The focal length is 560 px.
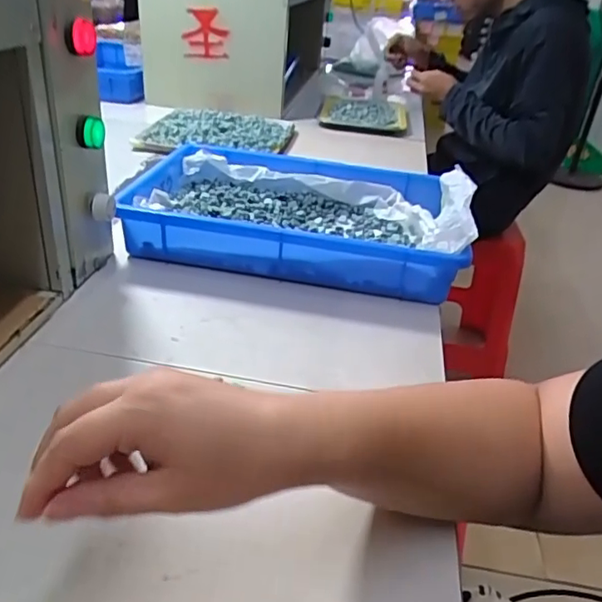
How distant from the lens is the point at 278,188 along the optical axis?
2.484ft

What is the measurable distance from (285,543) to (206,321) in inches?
9.17

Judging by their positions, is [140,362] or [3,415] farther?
[140,362]

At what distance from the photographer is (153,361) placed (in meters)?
0.458

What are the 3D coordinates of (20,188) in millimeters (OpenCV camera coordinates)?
(-236, -95, 471)

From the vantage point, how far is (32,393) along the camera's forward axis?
420 millimetres

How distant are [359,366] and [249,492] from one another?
246 mm

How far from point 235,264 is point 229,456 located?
36.1 centimetres

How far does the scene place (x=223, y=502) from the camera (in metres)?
0.251

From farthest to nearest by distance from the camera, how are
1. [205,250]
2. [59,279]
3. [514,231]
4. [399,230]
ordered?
[514,231] → [399,230] → [205,250] → [59,279]

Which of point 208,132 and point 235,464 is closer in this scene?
point 235,464

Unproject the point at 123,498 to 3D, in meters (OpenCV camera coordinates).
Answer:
(-0.077, 0.086, 0.244)

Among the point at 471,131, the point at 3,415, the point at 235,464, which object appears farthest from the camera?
the point at 471,131

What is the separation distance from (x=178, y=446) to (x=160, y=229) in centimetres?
36.6

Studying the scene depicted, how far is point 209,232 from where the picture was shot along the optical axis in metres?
0.561

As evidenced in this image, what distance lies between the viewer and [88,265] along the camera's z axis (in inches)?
21.99

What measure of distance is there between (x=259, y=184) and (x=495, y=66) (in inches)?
35.18

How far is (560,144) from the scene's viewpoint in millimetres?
1247

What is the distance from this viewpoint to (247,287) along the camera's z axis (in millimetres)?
577

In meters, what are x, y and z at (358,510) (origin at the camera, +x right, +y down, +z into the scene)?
(0.034, 0.122, 0.328)

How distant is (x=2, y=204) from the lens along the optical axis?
482 mm

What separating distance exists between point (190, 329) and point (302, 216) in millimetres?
279

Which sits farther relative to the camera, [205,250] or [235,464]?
[205,250]
